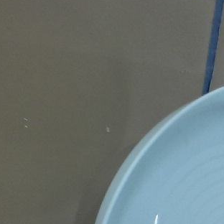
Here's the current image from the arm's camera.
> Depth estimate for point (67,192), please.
Along the camera's viewing axis, point (67,192) is 29.1 centimeters out.
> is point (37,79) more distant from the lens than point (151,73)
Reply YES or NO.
NO.
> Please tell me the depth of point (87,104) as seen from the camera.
Seen from the camera, point (87,104) lies at a depth of 29.3 centimeters.
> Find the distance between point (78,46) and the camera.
The z-distance from the camera to point (78,46) is 28.4 centimeters.
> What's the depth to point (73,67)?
The camera sees point (73,67) at a depth of 28.4 centimeters.
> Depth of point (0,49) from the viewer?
In camera coordinates, point (0,49) has a depth of 25.5 centimeters.
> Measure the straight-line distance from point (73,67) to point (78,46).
The distance from point (73,67) to point (78,46) is 1.8 centimeters.
